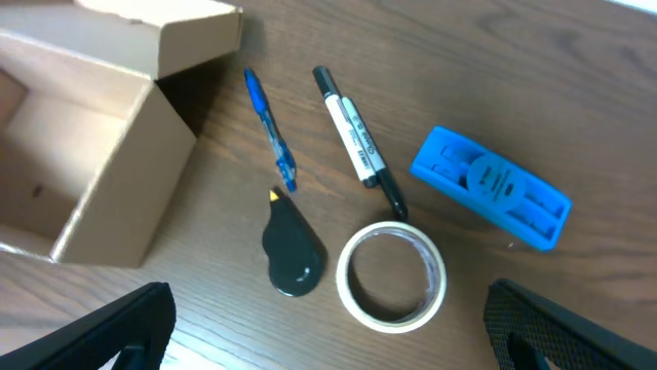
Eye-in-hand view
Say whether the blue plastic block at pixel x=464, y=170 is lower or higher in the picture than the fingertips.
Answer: higher
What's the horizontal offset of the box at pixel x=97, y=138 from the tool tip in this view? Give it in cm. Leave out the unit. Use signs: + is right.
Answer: -23
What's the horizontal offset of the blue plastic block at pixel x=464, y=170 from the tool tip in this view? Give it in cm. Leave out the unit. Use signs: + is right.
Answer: +13
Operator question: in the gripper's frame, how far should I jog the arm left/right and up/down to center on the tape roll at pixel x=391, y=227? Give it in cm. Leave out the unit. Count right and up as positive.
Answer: (+6, -8)
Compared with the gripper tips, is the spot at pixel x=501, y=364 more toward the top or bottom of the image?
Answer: bottom
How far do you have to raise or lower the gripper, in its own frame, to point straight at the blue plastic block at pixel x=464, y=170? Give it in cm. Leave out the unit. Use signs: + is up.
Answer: -4
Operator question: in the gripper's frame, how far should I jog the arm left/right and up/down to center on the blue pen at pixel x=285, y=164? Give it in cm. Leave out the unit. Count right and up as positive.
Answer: (-4, -4)
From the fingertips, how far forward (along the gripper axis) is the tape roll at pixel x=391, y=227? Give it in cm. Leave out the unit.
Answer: 18
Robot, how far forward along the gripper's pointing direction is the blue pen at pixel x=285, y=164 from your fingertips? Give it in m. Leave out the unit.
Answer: 0.22
